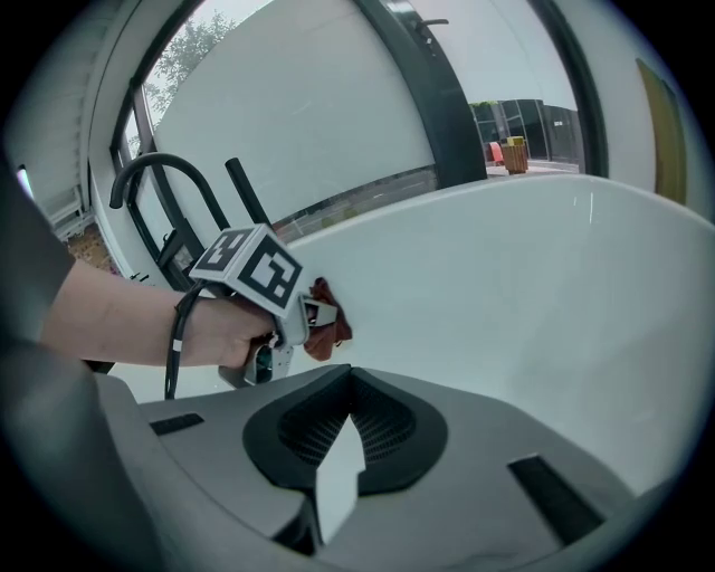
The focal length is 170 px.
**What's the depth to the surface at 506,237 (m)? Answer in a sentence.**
The depth of the surface at 506,237 is 0.180 metres.

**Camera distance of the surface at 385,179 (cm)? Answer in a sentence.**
The distance from the camera to the surface at 385,179 is 61.1 centimetres.

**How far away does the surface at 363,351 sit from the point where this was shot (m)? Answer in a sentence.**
In this image, the depth of the surface at 363,351 is roughly 0.322 metres.

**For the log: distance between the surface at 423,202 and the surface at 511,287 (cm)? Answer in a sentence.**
The Euclidean distance from the surface at 423,202 to the surface at 511,287 measures 18.8 centimetres.

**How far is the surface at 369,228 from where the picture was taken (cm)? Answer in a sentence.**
The distance from the camera to the surface at 369,228 is 22.9 centimetres.

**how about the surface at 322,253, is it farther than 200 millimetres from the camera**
Yes.

